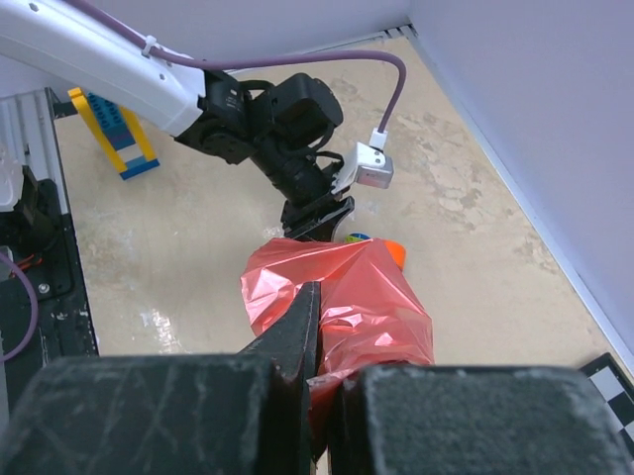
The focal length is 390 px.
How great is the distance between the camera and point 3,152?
42.4 cm

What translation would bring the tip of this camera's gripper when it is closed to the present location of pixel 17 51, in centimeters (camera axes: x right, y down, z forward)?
(-22.0, -15.6, 12.8)

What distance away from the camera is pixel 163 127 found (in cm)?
36.6

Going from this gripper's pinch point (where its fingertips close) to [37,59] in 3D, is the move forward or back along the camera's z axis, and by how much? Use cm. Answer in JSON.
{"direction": "forward", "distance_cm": 13.6}

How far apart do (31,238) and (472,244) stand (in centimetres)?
65.9

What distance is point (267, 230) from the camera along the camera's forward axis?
623mm

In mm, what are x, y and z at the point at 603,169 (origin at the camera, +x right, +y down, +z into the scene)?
(402, -107, 555)

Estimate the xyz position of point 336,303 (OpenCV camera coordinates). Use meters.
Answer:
(0.003, 0.018, 0.118)

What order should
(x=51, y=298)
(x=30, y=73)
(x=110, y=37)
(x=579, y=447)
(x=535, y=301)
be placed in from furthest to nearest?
1. (x=30, y=73)
2. (x=535, y=301)
3. (x=51, y=298)
4. (x=110, y=37)
5. (x=579, y=447)

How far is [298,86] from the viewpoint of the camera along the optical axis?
388 millimetres

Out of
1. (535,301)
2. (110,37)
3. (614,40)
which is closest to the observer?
(110,37)

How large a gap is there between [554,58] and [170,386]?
2.314 feet

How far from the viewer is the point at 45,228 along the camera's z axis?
550 mm

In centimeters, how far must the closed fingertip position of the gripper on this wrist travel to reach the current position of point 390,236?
49.9

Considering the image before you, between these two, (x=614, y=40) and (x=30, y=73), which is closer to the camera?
(x=614, y=40)

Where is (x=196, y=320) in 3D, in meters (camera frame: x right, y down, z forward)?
(-0.185, 0.110, 0.560)

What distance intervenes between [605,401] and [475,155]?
43.6 cm

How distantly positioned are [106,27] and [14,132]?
0.501 metres

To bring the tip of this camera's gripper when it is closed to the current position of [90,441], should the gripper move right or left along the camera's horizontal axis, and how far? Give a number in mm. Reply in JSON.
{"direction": "left", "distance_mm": 17}

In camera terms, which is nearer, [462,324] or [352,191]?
[462,324]

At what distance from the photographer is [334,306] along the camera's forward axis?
0.377 feet

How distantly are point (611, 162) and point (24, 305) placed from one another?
0.848m

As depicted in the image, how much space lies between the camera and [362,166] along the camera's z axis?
443 mm

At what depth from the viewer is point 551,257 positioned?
0.643 meters

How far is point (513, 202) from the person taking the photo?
681 millimetres

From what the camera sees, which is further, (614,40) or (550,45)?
(550,45)

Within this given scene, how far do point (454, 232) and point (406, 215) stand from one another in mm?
83
